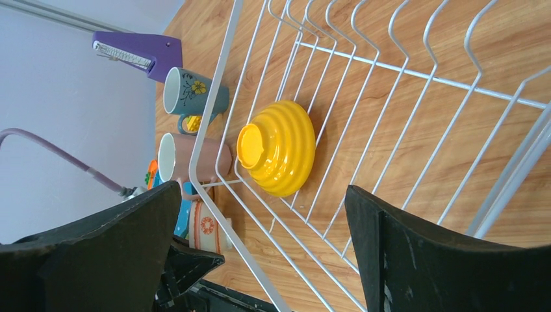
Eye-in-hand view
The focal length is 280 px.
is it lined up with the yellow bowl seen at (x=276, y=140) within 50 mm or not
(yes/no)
no

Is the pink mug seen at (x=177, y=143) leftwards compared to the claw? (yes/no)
yes

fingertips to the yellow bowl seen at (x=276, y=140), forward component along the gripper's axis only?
Looks like 14 cm.

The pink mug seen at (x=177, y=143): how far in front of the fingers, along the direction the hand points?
The pink mug seen at (x=177, y=143) is 21 cm ahead.

